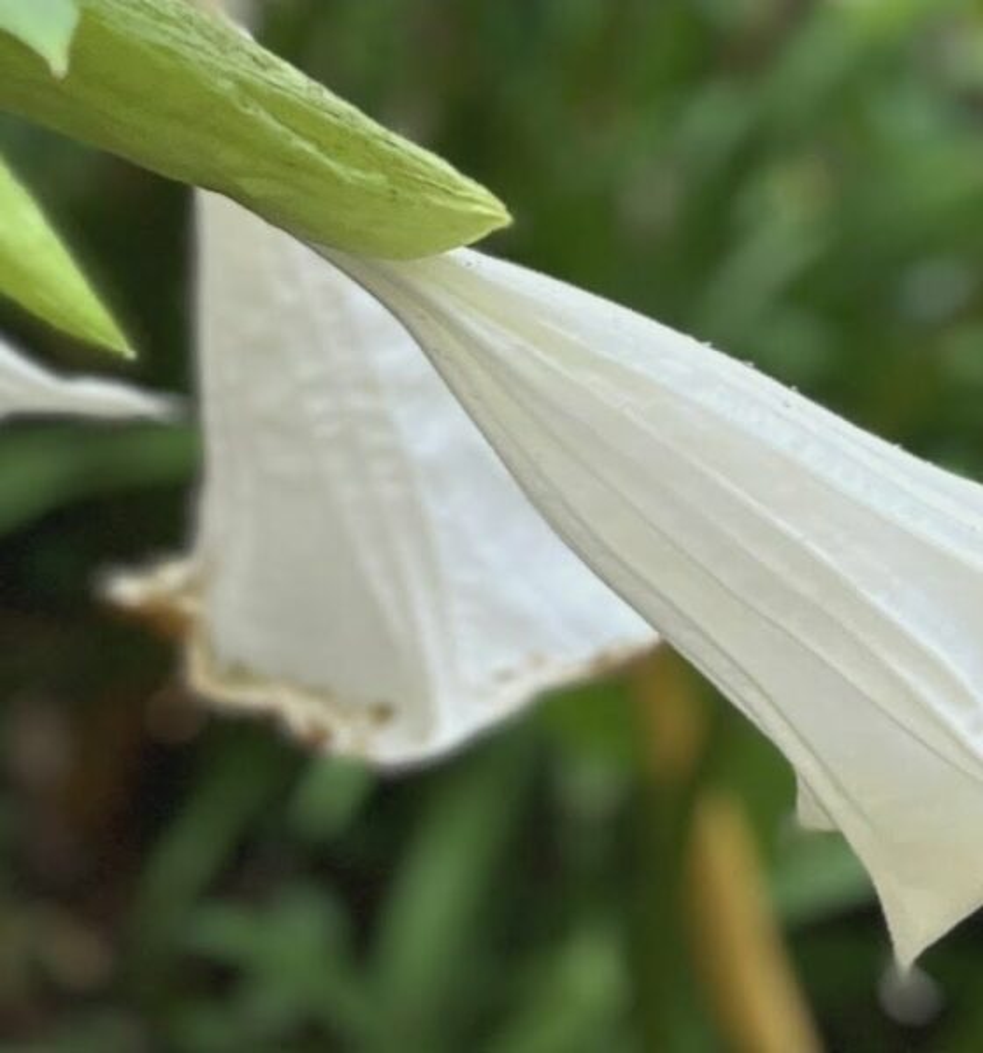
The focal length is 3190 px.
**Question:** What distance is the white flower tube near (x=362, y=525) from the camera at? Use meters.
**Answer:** ~0.70 m.

